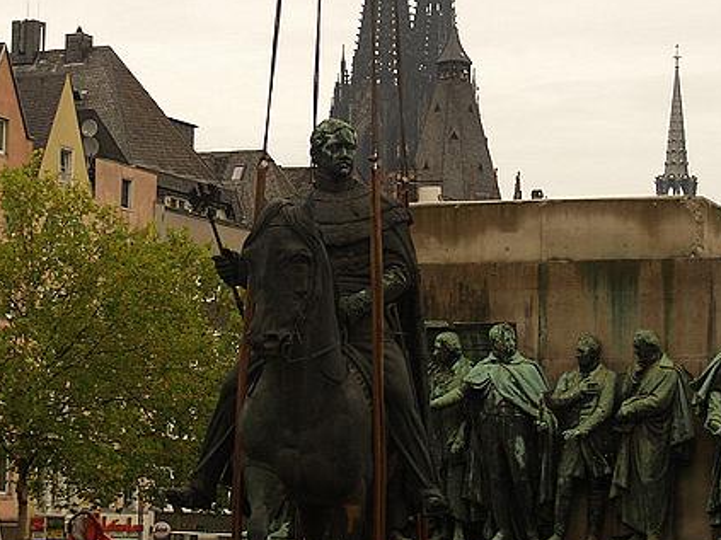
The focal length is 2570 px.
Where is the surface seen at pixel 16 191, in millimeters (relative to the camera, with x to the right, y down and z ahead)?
(-8235, -1875, 61335)

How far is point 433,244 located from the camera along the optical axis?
25469mm

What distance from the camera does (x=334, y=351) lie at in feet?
56.1

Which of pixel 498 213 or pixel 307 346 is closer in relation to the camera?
pixel 307 346

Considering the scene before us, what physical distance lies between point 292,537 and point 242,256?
7.97 m

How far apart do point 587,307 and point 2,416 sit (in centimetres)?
3495

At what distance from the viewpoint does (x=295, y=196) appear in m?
17.7

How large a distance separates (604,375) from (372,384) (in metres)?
6.86

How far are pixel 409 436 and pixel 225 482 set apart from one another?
233 centimetres

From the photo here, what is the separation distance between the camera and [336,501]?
17.5m

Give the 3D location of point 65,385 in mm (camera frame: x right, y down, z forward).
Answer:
(-6826, 2683, 59357)

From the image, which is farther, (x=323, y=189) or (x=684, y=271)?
(x=684, y=271)

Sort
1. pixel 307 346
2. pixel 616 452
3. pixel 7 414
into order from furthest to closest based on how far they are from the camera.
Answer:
pixel 7 414 → pixel 616 452 → pixel 307 346

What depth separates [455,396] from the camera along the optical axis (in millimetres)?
23837

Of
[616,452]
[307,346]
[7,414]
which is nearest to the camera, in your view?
[307,346]

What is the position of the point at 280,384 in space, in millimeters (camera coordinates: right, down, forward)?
(-537, 766, 17208)

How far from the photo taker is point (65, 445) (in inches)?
2296

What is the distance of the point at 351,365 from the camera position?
17.6 m

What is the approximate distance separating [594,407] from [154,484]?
4037 centimetres

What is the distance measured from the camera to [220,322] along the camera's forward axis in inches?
2763

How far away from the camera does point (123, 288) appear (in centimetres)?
6030

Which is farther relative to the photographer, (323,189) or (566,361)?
(566,361)

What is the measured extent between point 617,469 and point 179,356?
37500 mm
